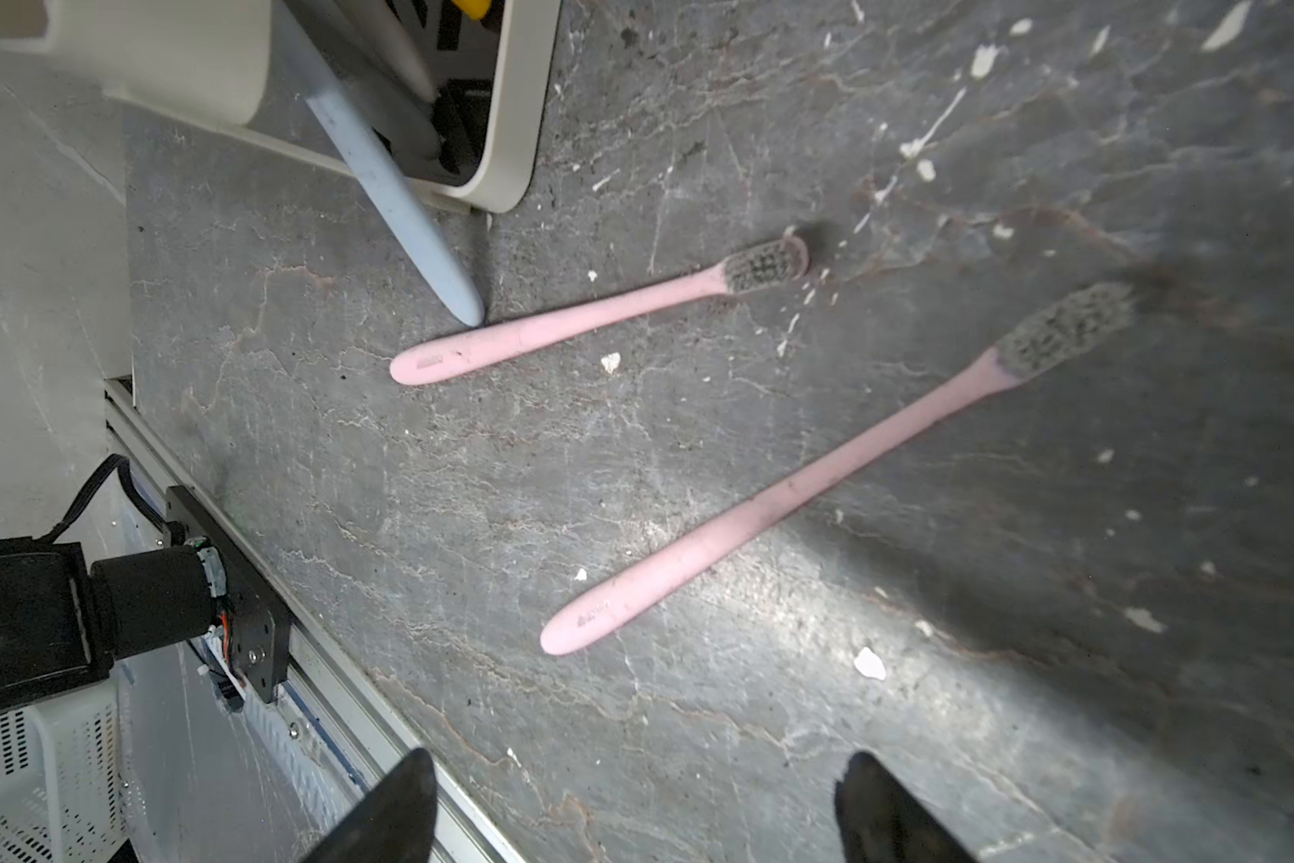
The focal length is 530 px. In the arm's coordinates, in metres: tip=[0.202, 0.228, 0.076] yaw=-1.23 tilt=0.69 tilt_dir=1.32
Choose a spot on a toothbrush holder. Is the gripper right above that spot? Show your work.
Toothbrush holder: at (520, 123)
Where the gripper would land: (783, 643)
Error right in the image ≈ -0.088 m
Error up in the image ≈ 0.148 m
Image right, in the arm's axes = (cos(yaw), sin(yaw)) = (cos(-1.23), sin(-1.23)) = (0.334, -0.942)
Image up, in the arm's axes = (-sin(yaw), cos(yaw)) = (0.942, 0.334)
Move = error right × image right + error up × image up = -0.088 × (0.334, -0.942) + 0.148 × (0.942, 0.334) = (0.110, 0.132) m
New position = tip + move = (0.202, 0.228) + (0.110, 0.132) = (0.312, 0.360) m
Distance to move = √(0.110² + 0.132²) = 0.172 m
Lined up (within 0.02 m)? 0.172 ≥ 0.02, so no
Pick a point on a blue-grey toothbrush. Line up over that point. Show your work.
Blue-grey toothbrush: at (393, 188)
Where the gripper would land: (783, 643)
Error right in the image ≈ -0.115 m
Error up in the image ≈ 0.126 m
Image right, in the arm's axes = (cos(yaw), sin(yaw)) = (cos(-1.23), sin(-1.23)) = (0.334, -0.942)
Image up, in the arm's axes = (-sin(yaw), cos(yaw)) = (0.942, 0.334)
Move = error right × image right + error up × image up = -0.115 × (0.334, -0.942) + 0.126 × (0.942, 0.334) = (0.080, 0.150) m
New position = tip + move = (0.202, 0.228) + (0.080, 0.150) = (0.282, 0.378) m
Distance to move = √(0.080² + 0.150²) = 0.170 m
Lined up to begin with (within 0.02 m)? 0.170 ≥ 0.02, so no
